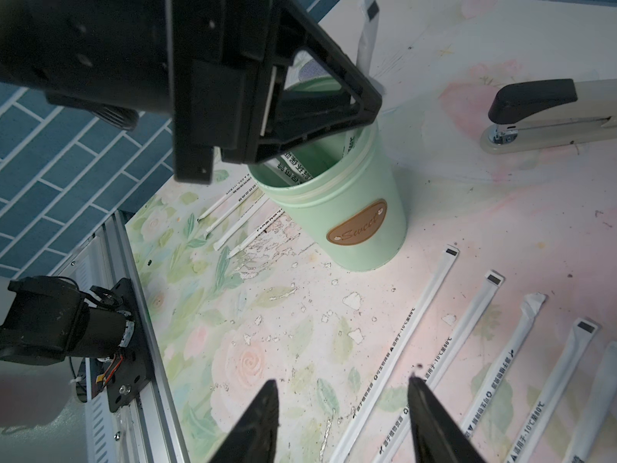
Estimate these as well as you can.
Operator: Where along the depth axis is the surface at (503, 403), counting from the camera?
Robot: 19.0 centimetres.
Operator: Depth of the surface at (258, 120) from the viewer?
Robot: 12.6 centimetres.
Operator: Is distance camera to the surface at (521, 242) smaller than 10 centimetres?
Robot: No.
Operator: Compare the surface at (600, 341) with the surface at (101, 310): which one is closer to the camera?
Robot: The surface at (600, 341).
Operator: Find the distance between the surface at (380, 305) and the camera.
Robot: 27.0 centimetres.
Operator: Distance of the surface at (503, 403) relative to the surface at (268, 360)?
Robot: 23.3 centimetres.
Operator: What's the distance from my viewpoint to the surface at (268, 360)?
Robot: 30.5 centimetres.
